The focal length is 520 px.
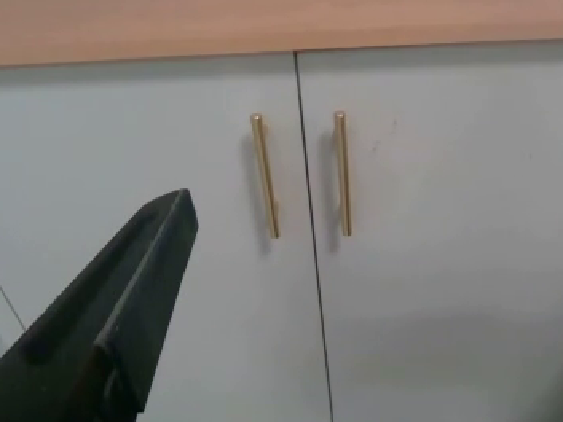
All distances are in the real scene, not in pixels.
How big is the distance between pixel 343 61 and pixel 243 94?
98 millimetres

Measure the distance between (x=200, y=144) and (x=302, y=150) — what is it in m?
0.100

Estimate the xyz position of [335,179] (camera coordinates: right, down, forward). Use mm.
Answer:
(58, -34, 547)

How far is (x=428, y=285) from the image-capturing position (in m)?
0.634

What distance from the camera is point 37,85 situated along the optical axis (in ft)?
1.638

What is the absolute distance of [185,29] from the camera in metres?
0.484

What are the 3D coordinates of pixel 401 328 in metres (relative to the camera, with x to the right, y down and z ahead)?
(0.162, 0.159, 0.682)

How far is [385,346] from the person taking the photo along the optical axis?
2.317ft

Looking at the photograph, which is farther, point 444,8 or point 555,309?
point 555,309

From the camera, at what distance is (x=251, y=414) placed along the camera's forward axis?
0.814m

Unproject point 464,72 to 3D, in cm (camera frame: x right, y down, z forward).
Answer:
(17.0, -12.9, 46.6)

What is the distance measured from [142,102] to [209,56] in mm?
80

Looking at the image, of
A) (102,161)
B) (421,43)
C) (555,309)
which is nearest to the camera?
(421,43)

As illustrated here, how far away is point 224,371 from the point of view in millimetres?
747

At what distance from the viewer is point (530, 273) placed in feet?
2.014

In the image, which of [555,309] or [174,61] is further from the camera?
[555,309]

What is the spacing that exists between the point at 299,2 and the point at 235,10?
69 millimetres

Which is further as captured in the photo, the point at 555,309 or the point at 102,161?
the point at 555,309

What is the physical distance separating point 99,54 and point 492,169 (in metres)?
0.392

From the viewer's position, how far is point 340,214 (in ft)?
1.878

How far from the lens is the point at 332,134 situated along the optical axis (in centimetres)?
51.4

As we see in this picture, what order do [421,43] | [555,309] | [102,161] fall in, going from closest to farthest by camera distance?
1. [421,43]
2. [102,161]
3. [555,309]

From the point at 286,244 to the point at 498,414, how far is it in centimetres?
49.7
